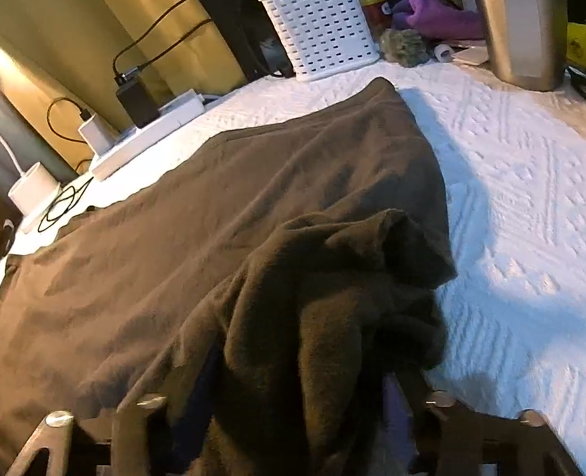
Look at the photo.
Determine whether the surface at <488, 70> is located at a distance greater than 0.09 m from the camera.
Yes

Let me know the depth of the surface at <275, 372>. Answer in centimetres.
10 cm

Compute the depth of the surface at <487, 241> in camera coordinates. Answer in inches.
5 in

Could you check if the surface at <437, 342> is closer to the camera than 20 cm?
Yes

